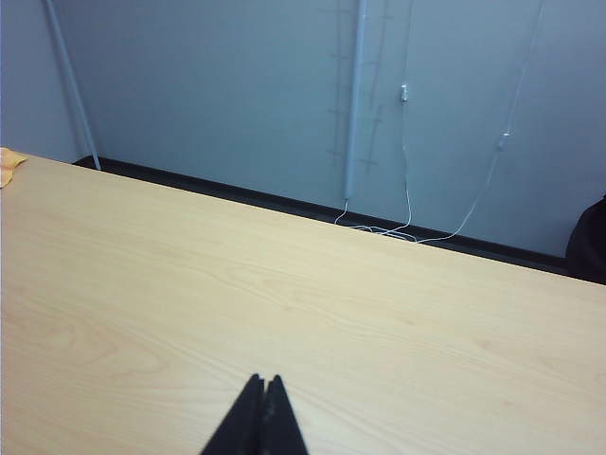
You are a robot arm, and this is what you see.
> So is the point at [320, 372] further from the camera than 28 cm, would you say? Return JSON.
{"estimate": true}
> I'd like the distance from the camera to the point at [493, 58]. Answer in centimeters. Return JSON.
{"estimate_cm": 163.2}
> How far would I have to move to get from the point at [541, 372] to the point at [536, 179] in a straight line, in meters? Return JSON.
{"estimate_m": 1.523}
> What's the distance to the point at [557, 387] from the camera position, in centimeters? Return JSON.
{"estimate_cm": 50.0}
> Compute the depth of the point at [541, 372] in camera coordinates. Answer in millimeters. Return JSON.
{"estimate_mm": 518}
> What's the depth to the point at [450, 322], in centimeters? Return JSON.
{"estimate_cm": 58.3}
